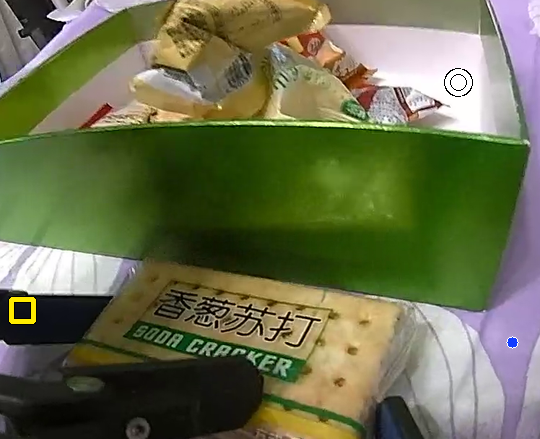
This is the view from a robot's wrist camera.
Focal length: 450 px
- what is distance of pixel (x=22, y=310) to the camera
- ~0.137 m
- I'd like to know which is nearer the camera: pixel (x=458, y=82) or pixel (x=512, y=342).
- Pixel (x=512, y=342)
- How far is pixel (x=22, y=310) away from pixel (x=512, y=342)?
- ~0.172 m
